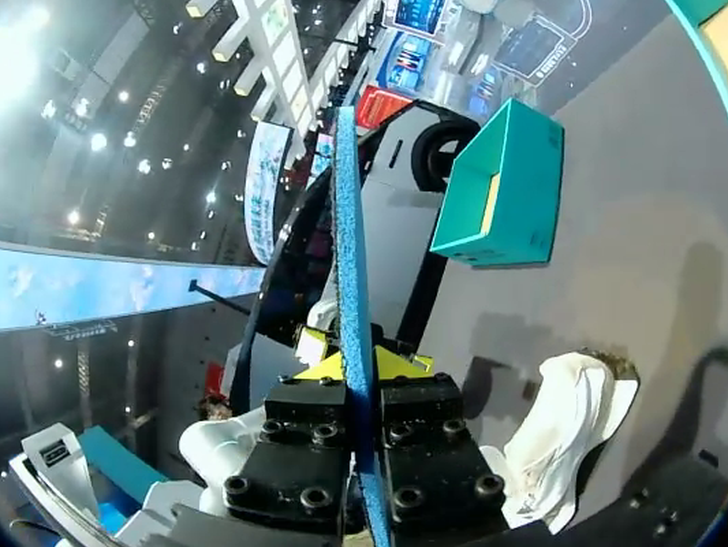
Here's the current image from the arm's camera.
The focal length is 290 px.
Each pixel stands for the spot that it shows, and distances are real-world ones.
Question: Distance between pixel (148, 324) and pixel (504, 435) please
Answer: Just about 23.7 ft.

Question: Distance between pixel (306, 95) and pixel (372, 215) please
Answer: Just about 19.7 ft.

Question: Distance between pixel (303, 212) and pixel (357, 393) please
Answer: Just about 9.1 ft.

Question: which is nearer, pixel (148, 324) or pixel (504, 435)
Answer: That would be pixel (504, 435).

